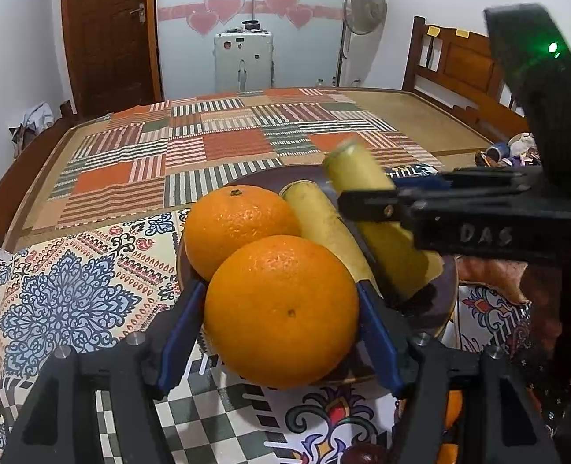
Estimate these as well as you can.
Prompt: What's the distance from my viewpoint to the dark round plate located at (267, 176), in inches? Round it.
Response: 10 in

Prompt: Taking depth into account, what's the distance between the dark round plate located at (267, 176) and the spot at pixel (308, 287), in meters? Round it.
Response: 0.17 m

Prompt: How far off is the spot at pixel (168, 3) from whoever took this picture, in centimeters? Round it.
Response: 122 cm

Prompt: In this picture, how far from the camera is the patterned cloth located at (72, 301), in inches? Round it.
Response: 6 in

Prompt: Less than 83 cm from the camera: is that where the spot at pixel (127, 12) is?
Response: No

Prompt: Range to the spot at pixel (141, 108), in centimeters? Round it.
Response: 98 cm

